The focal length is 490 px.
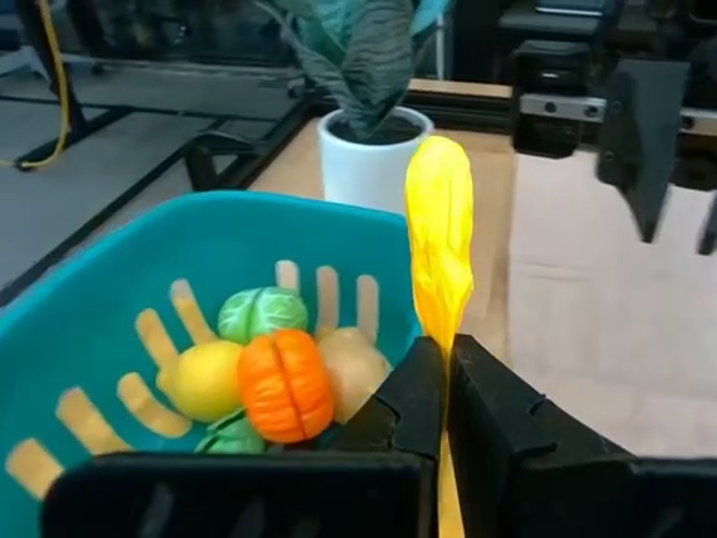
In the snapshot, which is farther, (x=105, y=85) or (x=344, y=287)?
(x=105, y=85)

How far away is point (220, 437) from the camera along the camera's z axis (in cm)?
23.3

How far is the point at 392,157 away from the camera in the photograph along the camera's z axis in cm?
37.9

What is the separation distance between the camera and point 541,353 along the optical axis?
29.7 centimetres

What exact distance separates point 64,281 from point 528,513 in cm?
21.6

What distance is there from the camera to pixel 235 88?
307.3 centimetres

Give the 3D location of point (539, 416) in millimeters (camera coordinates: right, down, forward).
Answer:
(25, 21, 65)

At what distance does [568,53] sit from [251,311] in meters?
0.212

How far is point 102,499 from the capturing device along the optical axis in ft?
0.122

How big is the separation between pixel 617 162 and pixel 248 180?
34.9 cm

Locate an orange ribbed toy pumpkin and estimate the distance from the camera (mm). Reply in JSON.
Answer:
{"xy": [286, 383], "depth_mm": 209}

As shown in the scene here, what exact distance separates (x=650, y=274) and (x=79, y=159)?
266.2 centimetres

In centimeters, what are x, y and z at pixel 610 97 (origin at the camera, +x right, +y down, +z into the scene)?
(11.5, -7.8, 21.1)

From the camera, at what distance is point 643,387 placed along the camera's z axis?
27.2cm

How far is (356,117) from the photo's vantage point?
1.260 feet

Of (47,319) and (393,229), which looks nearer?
(47,319)

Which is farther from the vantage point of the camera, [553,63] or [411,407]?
[553,63]

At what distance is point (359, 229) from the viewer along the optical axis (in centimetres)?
27.2
